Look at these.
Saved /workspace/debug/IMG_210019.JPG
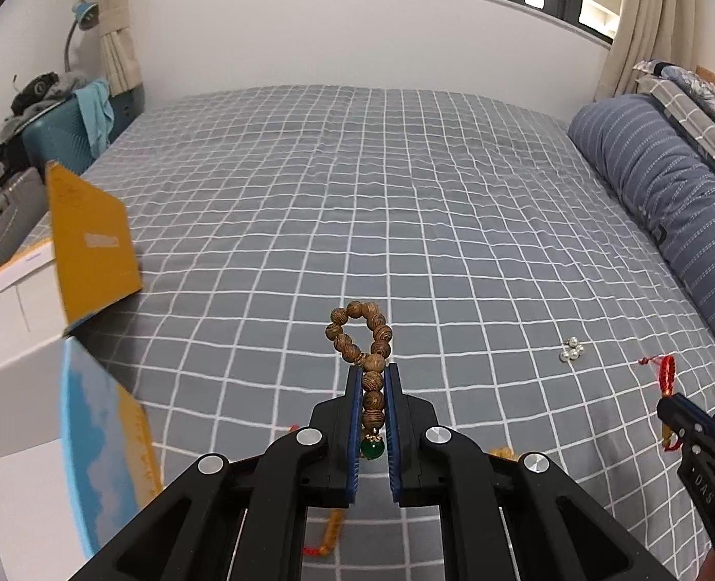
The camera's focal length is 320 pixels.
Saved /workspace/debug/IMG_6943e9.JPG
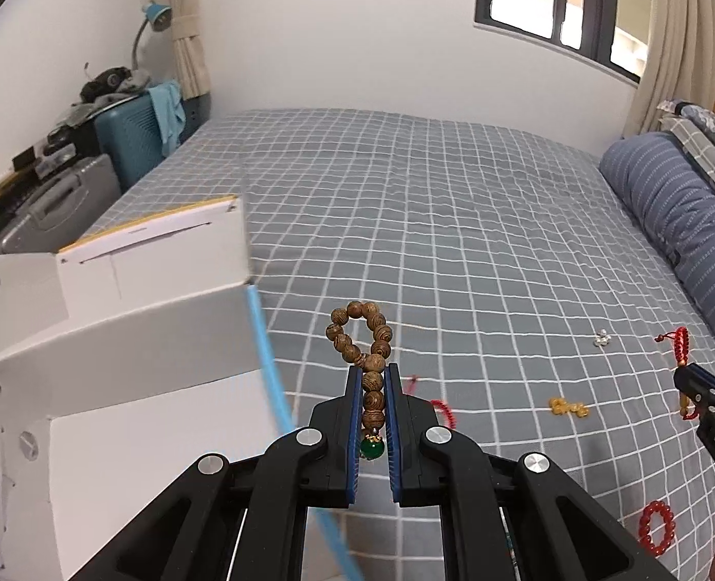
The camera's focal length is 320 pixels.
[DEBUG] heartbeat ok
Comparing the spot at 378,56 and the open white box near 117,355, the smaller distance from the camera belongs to the open white box near 117,355.
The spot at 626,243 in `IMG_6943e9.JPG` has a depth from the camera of 58 centimetres.
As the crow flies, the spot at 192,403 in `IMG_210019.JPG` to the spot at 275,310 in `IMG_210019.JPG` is 13 centimetres.
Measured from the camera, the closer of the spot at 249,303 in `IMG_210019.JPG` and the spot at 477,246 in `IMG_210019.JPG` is the spot at 249,303 in `IMG_210019.JPG`.
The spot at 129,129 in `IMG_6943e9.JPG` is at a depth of 68 centimetres.
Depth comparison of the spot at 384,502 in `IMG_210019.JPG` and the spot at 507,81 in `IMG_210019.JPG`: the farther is the spot at 507,81 in `IMG_210019.JPG`.
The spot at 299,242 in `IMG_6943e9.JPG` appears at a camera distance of 51 centimetres.
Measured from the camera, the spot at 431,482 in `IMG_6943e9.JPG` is 6 centimetres away.
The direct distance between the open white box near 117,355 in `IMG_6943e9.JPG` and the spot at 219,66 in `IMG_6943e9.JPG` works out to 119 centimetres.
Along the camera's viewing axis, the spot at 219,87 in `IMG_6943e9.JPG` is 97 centimetres out.
